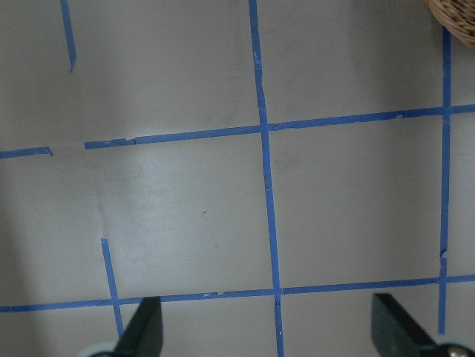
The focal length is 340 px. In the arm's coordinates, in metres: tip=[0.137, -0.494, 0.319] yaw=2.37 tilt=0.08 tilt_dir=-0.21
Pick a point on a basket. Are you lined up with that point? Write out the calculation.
Basket: pixel (452, 15)
Spot straight below the gripper: (263, 189)
Gap right in the image ≈ 0.198 m
Gap up in the image ≈ 0.197 m
Image right, in the arm's axes = (cos(yaw), sin(yaw)) = (cos(2.37), sin(2.37)) = (-0.717, 0.697)
Image up, in the arm's axes = (-sin(yaw), cos(yaw)) = (-0.697, -0.717)
Move = gap right × image right + gap up × image up = 0.198 × (-0.717, 0.697) + 0.197 × (-0.697, -0.717) = (-0.279, -0.003) m
New position = tip + move = (0.137, -0.494) + (-0.279, -0.003) = (-0.142, -0.497) m
Length of the move = √((-0.279)² + (-0.003)²) = 0.279 m
Lined up (within 0.02 m)? 0.279 ≥ 0.02, so no
